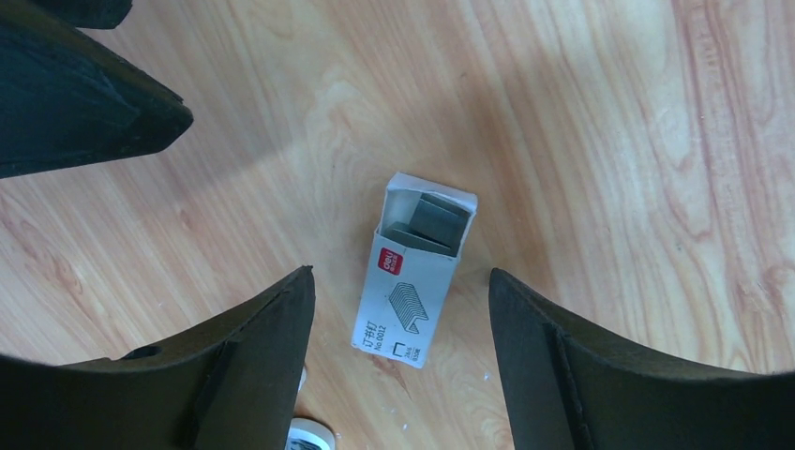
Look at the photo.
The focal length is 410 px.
Quick one: is the small white box near (410, 272) under 0.6 inches wide?
=> No
